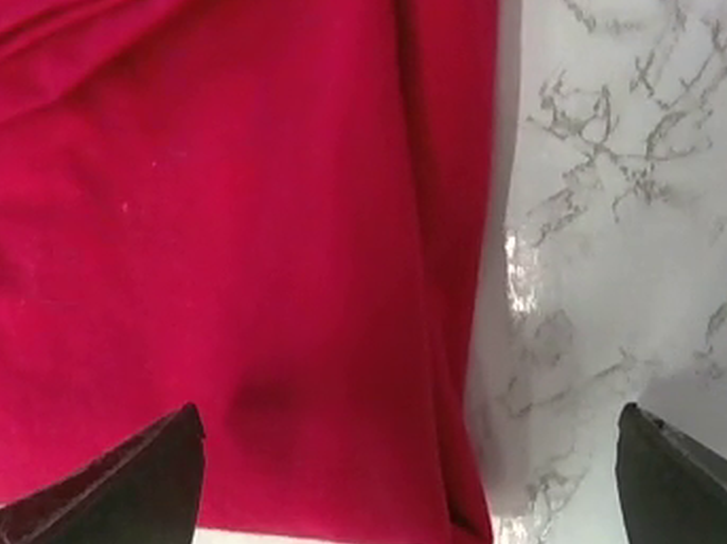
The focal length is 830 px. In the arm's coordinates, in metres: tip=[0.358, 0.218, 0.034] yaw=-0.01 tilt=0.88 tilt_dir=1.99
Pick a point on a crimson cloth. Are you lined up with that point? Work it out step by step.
Crimson cloth: pixel (119, 87)
Spot straight below the gripper: (425, 425)
Gap right in the picture ≈ -0.073 m
Gap up in the picture ≈ 0.068 m
Picture right, in the arm's axes = (cos(yaw), sin(yaw)) = (cos(-0.01), sin(-0.01)) = (1.000, -0.010)
Picture up, in the arm's axes = (-sin(yaw), cos(yaw)) = (0.010, 1.000)
Move = gap right * picture right + gap up * picture up = -0.073 * (1.000, -0.010) + 0.068 * (0.010, 1.000) = (-0.072, 0.069) m
Target = tip + move = (0.358, 0.218) + (-0.072, 0.069) = (0.286, 0.287) m
Length of the move = sqrt((-0.072)^2 + 0.069^2) = 0.100 m
Lined up (within 0.02 m)? 0.100 >= 0.02, so no
